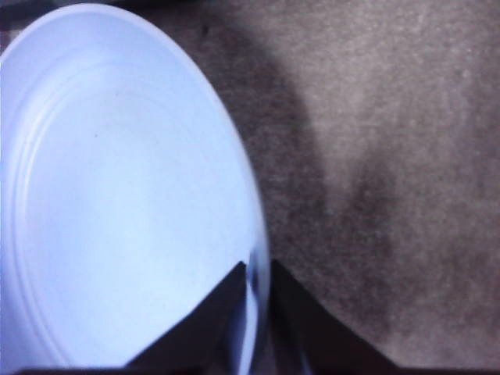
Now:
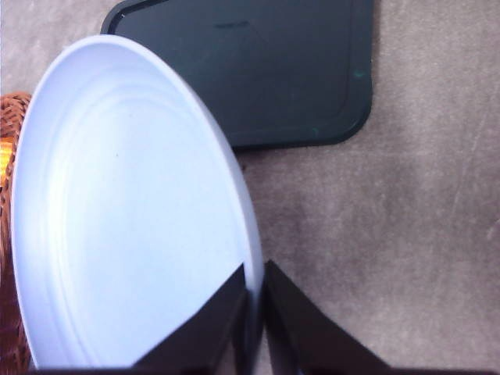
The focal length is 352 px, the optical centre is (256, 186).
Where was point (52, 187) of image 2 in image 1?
out of view
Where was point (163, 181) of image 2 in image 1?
out of view
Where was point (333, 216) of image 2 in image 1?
[362, 116]
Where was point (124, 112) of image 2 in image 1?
out of view
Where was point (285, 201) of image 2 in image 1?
[275, 89]
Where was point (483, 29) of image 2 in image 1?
out of view
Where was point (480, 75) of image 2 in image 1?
out of view
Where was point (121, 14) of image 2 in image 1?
out of view
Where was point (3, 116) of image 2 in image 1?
out of view
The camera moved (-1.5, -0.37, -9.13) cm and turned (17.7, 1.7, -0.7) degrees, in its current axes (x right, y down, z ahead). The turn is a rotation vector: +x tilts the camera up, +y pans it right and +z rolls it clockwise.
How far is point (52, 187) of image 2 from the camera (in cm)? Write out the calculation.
Same point in image 1: out of view, so can't triangulate
Depth by eye ≈ 21.8 cm
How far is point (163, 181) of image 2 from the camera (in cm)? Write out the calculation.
Same point in image 1: out of view, so can't triangulate
Depth by eye ≈ 16.0 cm
